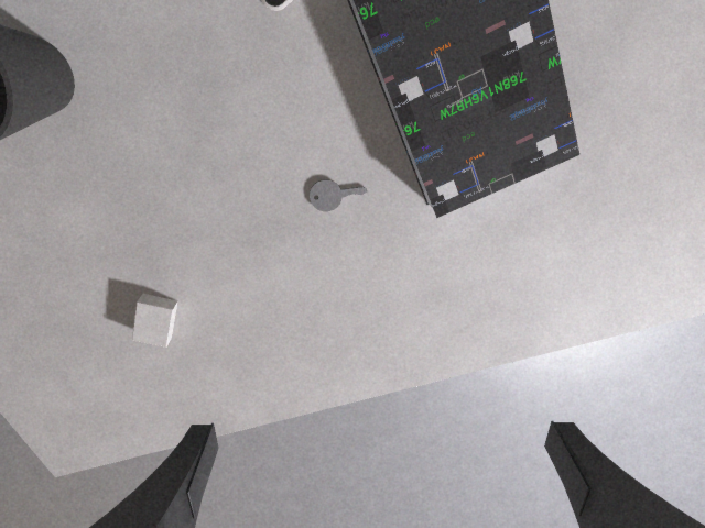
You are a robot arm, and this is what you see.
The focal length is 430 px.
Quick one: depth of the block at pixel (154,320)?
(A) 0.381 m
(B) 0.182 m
(A)

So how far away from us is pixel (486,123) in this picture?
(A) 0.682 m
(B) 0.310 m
(B)

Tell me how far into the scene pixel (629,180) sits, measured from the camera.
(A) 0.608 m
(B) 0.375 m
(B)

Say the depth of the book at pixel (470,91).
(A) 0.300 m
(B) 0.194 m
(A)

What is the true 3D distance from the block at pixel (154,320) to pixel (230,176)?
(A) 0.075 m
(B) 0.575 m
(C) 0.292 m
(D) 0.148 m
(D)

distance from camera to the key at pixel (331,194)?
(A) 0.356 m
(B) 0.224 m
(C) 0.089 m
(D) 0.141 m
(A)

